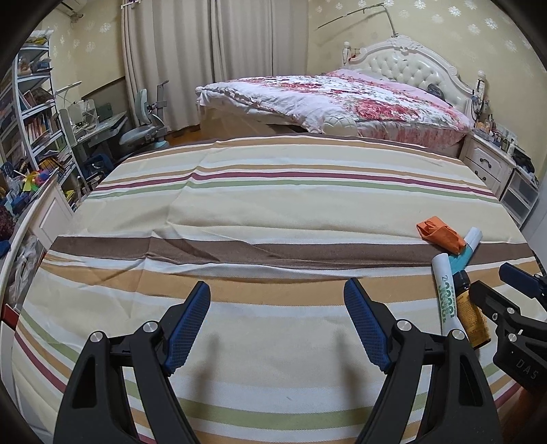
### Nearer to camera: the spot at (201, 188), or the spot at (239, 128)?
The spot at (201, 188).

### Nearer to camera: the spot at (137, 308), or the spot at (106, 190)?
The spot at (137, 308).

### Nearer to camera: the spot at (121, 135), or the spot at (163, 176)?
The spot at (163, 176).

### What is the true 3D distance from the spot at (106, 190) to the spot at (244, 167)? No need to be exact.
26 cm.

